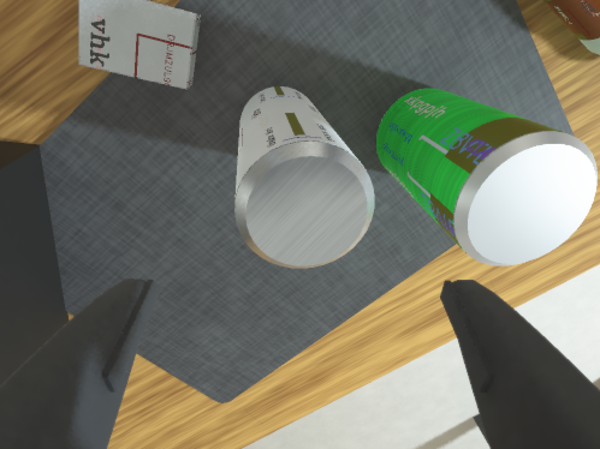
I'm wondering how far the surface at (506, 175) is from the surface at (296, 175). 9.0 centimetres
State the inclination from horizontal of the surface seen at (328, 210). 0 deg
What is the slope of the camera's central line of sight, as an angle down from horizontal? 61 deg
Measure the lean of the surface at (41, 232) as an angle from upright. 0 deg
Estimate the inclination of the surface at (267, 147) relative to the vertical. 1 deg
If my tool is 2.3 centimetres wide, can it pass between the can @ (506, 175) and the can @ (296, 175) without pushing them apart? yes
